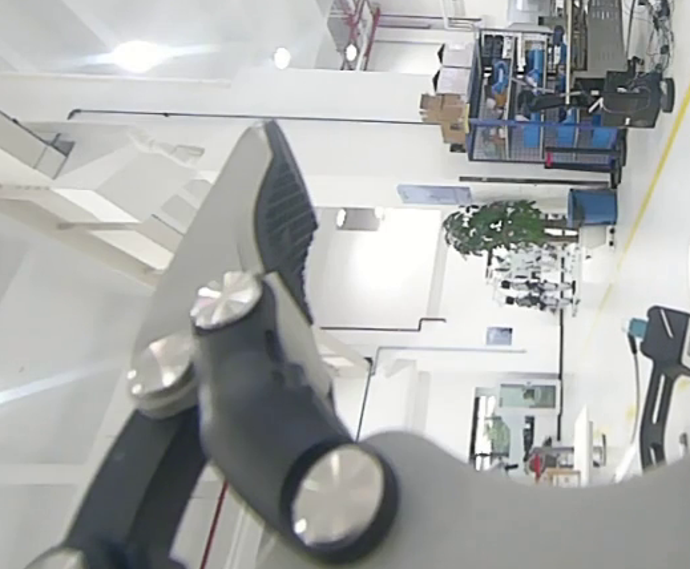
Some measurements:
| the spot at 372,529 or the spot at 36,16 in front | the spot at 372,529 |
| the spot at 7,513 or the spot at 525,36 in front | the spot at 525,36 |
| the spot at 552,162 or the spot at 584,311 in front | the spot at 552,162 |
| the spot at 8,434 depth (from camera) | 6.16 metres |
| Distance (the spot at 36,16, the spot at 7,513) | 3.68 metres |
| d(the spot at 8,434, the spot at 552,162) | 4.58 metres |
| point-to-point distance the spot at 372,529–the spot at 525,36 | 5.01 metres |
